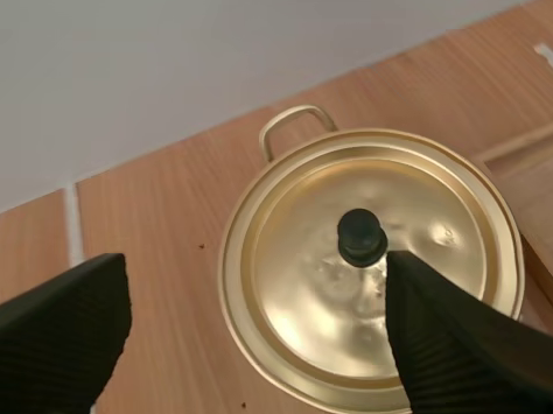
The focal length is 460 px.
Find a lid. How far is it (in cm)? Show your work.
Pixel: (435, 219)
Endpoints: (252, 366), (475, 167)
Size in pixels = √((475 − 252)² + (366 − 167)²) = 299 px
Actual size ≈ 16.9 cm
Depth = focal length × actual size ÷ size in pixels = 460 × 16.9 ÷ 299 = 26.0 cm
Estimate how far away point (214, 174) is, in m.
0.402
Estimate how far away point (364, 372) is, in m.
0.225
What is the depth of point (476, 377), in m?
0.066
